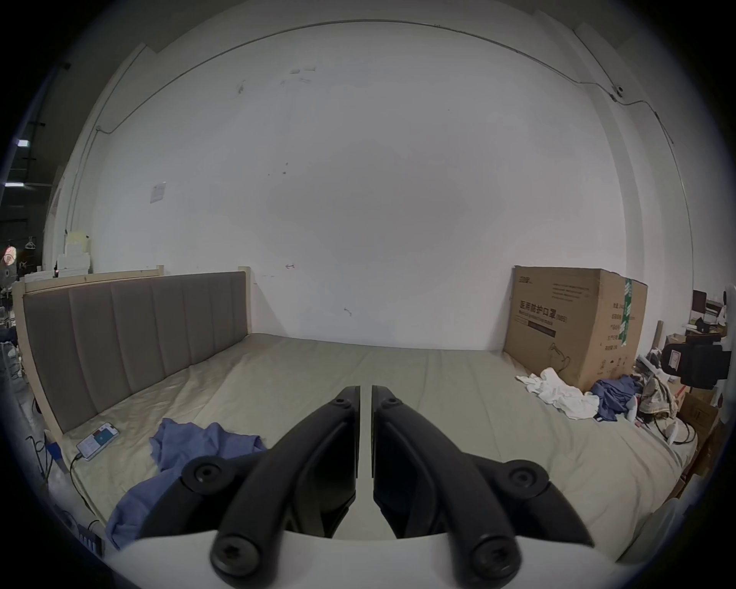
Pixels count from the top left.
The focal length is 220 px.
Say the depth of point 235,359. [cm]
79.5 centimetres
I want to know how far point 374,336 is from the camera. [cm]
116.0 centimetres
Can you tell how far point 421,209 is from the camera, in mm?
1064 millimetres
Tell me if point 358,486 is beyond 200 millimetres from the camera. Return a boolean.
true
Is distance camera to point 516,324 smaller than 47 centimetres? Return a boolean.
false
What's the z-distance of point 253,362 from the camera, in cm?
79.3 centimetres
